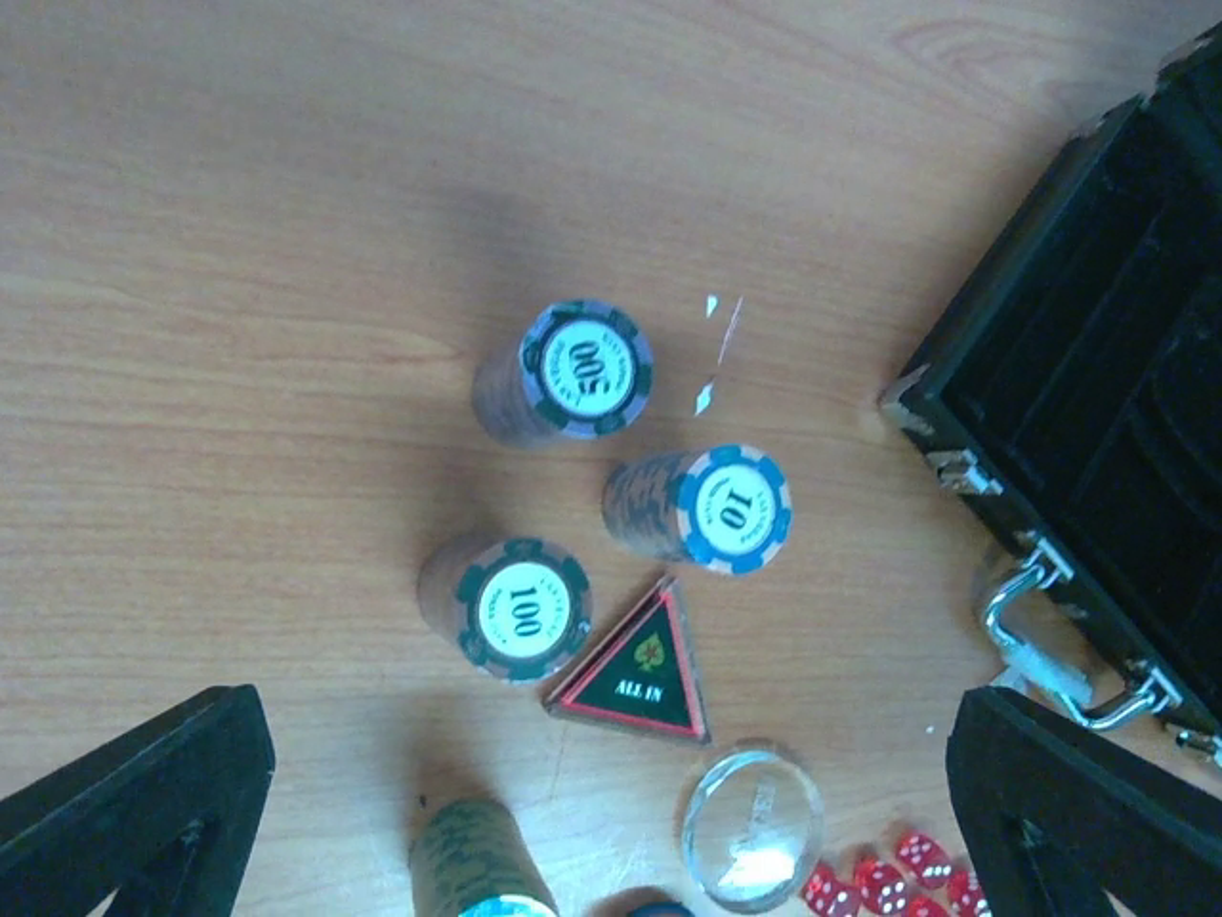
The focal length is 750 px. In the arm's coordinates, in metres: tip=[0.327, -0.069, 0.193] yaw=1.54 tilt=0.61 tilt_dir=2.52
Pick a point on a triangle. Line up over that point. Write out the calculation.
Triangle: pixel (638, 679)
Where the gripper would land: (457, 617)
Error right in the image: about 0.080 m
Error up in the image: about -0.036 m
Image right, in the arm's axes = (cos(yaw), sin(yaw)) = (cos(1.54), sin(1.54)) = (0.031, 1.000)
Image up, in the arm's axes = (-sin(yaw), cos(yaw)) = (-1.000, 0.031)
Move = error right * image right + error up * image up = 0.080 * (0.031, 1.000) + (-0.036) * (-1.000, 0.031) = (0.038, 0.079) m
Target = tip + move = (0.327, -0.069) + (0.038, 0.079) = (0.365, 0.010) m
Distance to move = sqrt(0.038^2 + 0.079^2) = 0.088 m
Lined up before moving (within 0.02 m)? 0.088 >= 0.02, so no
